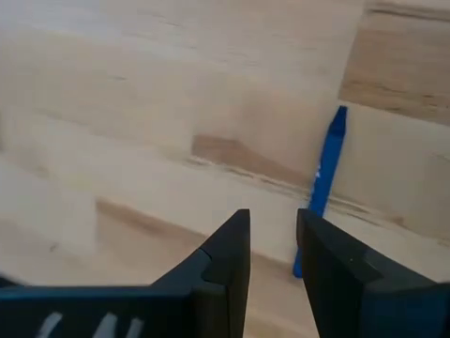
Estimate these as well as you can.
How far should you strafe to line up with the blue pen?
0.03 m right
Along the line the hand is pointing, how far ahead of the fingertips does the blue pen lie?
Approx. 0.04 m
